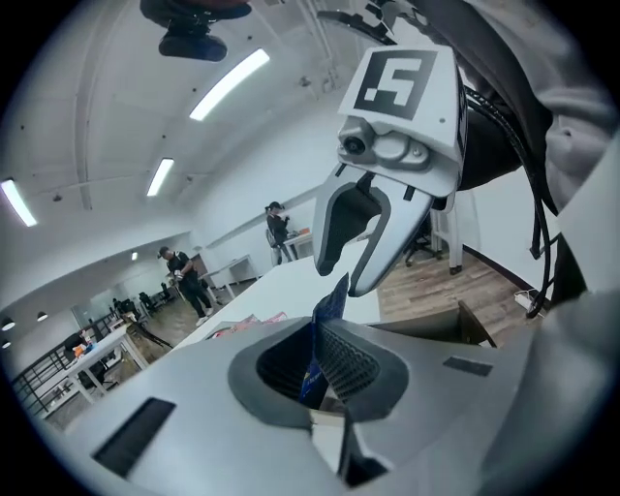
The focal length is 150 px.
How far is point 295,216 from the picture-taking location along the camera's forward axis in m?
2.88

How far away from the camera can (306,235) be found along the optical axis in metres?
2.35

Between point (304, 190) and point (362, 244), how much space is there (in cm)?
223.7

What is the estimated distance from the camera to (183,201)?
139.01 inches

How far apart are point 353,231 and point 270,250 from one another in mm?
3300

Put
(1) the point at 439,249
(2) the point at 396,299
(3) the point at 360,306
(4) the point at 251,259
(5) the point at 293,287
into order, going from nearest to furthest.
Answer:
(3) the point at 360,306 → (5) the point at 293,287 → (2) the point at 396,299 → (1) the point at 439,249 → (4) the point at 251,259

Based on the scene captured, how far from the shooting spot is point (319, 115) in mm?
2086

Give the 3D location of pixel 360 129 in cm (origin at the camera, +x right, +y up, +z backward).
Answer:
(3.5, 8.3, -8.6)

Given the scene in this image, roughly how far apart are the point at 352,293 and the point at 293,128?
310.5 cm

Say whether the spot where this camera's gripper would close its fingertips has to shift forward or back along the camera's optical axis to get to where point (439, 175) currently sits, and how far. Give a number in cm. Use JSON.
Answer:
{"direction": "back", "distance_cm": 3.8}

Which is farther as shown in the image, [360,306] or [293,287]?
[293,287]

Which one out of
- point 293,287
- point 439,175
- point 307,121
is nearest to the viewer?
point 439,175

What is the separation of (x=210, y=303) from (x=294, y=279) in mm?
3158

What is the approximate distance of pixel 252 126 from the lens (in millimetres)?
2361

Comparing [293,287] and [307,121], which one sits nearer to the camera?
[293,287]

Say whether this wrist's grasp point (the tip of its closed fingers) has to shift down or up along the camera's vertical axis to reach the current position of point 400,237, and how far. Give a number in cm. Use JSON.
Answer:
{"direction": "up", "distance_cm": 5.9}

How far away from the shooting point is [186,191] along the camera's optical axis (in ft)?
10.81

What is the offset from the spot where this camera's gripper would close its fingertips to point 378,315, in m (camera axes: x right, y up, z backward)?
(0.108, -0.069, -0.120)

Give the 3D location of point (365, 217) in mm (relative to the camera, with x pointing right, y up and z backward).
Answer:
(59, 31, -156)

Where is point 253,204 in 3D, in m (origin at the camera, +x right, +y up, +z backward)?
(-1.274, 0.883, -2.992)

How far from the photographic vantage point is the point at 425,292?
1179 mm

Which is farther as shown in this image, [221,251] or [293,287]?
[221,251]

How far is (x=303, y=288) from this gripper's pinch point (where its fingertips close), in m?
0.38

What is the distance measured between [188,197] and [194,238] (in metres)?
1.27

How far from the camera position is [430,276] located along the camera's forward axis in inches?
52.34

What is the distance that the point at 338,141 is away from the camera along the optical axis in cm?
217.2

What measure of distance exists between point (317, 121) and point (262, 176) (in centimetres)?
148.9
